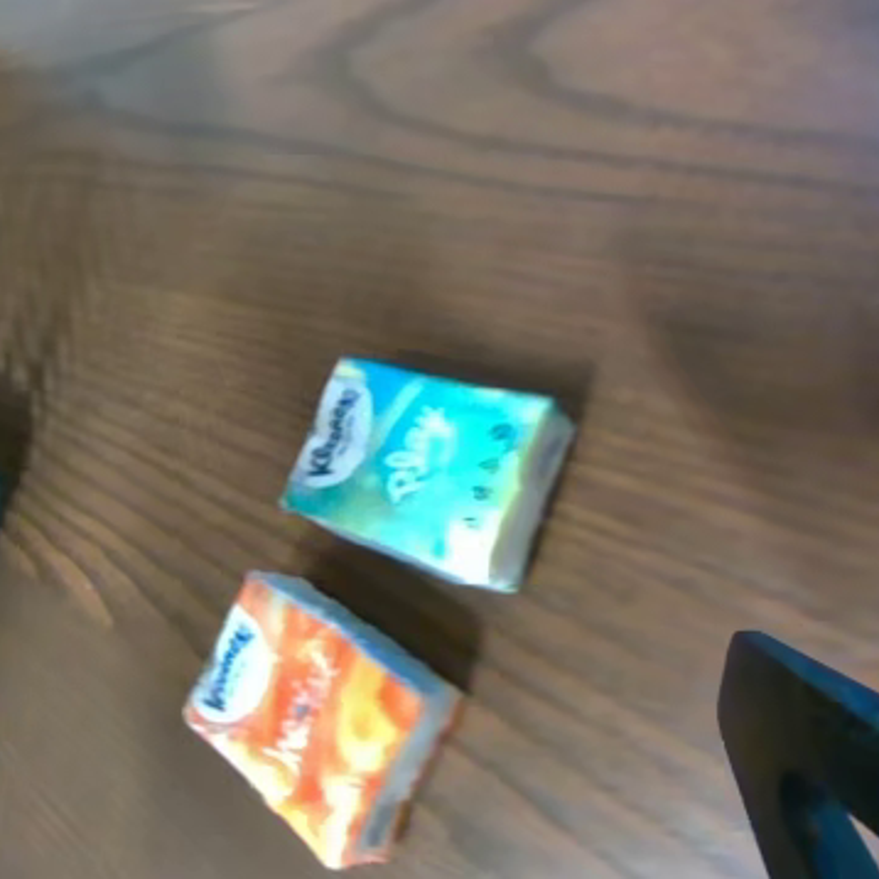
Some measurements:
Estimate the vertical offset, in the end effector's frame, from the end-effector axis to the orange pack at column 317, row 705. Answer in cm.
down: 9.0 centimetres
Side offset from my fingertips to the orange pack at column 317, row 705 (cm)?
left: 0.2 centimetres
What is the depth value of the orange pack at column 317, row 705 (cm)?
22.2 centimetres
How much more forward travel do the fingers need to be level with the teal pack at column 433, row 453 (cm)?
12.5 centimetres
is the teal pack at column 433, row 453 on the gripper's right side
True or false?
true
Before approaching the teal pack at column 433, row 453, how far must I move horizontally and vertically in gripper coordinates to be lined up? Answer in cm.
right: 2.9 centimetres, down: 2.5 centimetres
